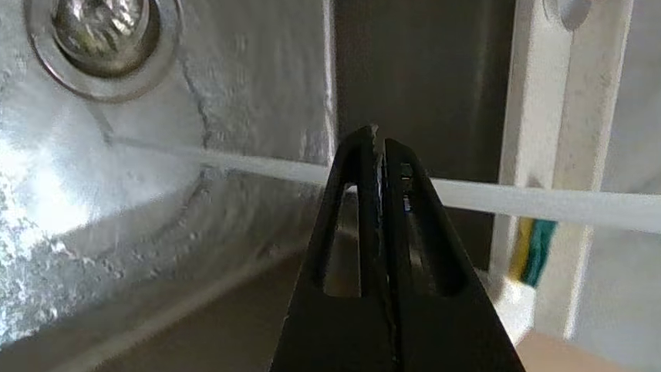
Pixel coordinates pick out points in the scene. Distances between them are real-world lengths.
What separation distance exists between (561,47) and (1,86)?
48.2cm

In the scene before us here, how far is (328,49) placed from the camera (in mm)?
564

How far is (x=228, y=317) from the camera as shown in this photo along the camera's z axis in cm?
50.6

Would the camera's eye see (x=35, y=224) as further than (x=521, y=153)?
No

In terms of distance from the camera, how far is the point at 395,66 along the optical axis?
1.720ft

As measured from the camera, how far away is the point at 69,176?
1.287 ft

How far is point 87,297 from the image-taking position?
0.423 m

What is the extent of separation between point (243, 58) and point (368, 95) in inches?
5.77

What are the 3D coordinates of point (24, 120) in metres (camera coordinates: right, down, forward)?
(-0.221, -0.047, 0.355)

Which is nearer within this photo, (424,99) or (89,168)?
(89,168)

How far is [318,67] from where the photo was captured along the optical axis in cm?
56.3

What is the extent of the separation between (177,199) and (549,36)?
381 millimetres

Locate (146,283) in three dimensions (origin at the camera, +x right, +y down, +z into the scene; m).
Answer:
(-0.170, 0.090, 0.464)

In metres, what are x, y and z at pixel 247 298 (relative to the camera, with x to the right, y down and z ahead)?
(-0.088, 0.119, 0.535)

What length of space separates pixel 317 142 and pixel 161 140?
0.199 m

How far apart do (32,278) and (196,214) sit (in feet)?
0.498

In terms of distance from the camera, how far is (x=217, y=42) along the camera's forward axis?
464mm

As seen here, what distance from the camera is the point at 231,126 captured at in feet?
1.630

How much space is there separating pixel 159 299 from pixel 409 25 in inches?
14.31

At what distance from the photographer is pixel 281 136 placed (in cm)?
54.9

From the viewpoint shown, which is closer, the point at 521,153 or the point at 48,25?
the point at 48,25
